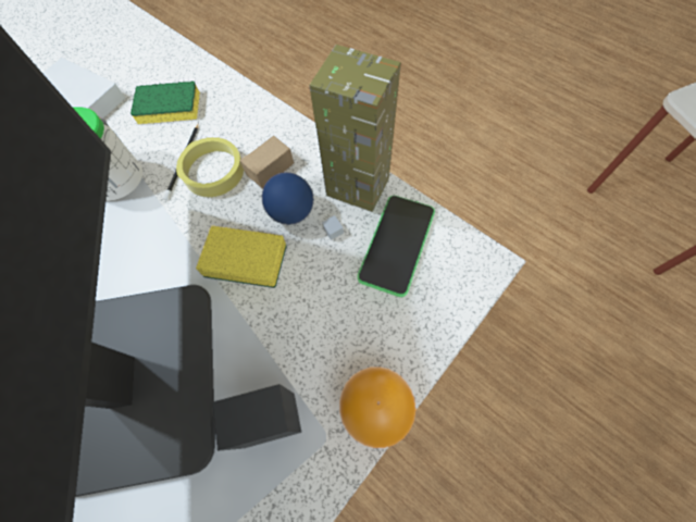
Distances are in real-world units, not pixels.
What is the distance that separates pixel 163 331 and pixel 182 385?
7.3 cm

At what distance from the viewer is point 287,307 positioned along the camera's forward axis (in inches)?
19.47

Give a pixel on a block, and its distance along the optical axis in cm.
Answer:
(333, 227), 52.1 cm

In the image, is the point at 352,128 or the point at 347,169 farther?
the point at 347,169

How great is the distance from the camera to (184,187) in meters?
0.577

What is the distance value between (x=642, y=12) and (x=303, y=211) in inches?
96.03

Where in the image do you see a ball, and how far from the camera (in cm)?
(287, 198), 48.7 cm

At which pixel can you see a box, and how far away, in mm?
(356,124), 405 mm

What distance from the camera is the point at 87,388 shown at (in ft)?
1.223

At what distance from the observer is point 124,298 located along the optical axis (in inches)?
19.53

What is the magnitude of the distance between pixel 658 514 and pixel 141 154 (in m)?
1.564

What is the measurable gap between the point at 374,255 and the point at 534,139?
57.72 inches

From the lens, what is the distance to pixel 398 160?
5.370 feet

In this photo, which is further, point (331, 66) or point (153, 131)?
point (153, 131)

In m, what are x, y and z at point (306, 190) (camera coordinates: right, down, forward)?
(-0.054, -0.090, 0.500)

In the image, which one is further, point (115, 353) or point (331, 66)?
point (115, 353)

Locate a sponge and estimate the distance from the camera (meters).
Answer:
[241, 257], 0.494 meters

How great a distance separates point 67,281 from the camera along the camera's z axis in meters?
0.357

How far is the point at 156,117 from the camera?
62.0 cm

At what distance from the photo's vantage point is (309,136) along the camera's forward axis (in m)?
0.609

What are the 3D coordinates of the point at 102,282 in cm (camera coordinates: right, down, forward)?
(-32.6, 2.8, 51.7)
